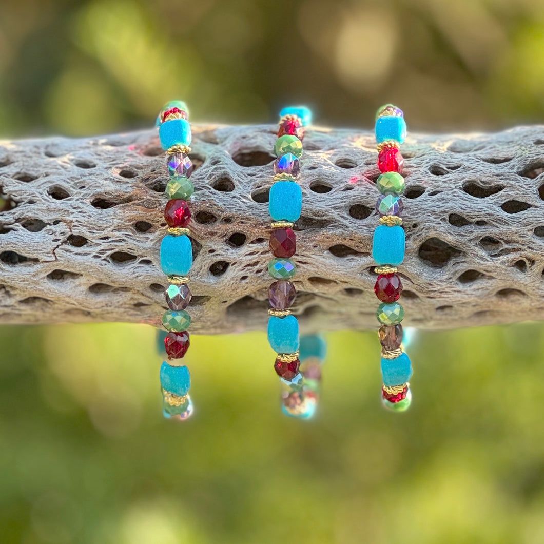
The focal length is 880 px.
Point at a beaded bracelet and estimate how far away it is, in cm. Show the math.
Pixel: (175, 257)
Edges: (175, 100), (178, 418)
Size in pixels = √((178 − 175)² + (418 − 100)²) = 318 px
True size ≈ 7.2 cm
Distance = focal length × true size ÷ size in pixels = 880 × 7.2 ÷ 318 = 19.9 cm
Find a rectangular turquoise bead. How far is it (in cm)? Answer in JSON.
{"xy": [389, 245], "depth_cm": 19.2}
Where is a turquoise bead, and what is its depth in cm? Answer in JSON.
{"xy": [176, 255], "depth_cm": 19.6}
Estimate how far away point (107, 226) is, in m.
0.205
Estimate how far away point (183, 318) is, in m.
0.201
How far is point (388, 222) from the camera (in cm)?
19.4
